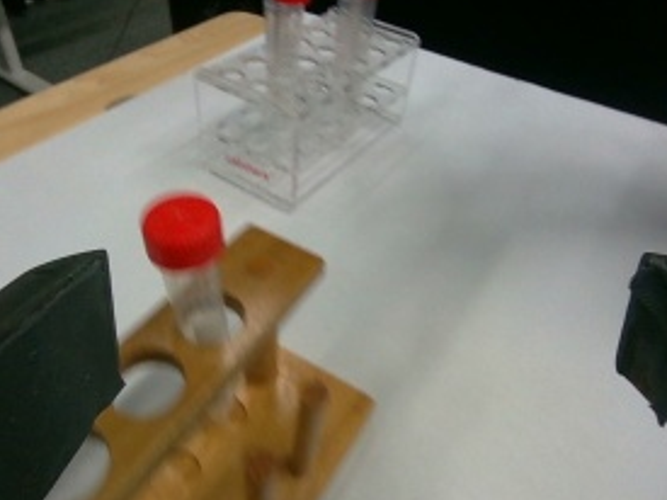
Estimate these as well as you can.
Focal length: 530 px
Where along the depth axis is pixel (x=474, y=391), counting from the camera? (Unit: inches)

10.3

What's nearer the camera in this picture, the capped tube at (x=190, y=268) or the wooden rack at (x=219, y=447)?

capped tube

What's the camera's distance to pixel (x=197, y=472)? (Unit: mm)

204

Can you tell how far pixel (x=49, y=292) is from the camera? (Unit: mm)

69

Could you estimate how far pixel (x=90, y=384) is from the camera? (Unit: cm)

7.8

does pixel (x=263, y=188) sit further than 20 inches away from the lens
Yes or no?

No.

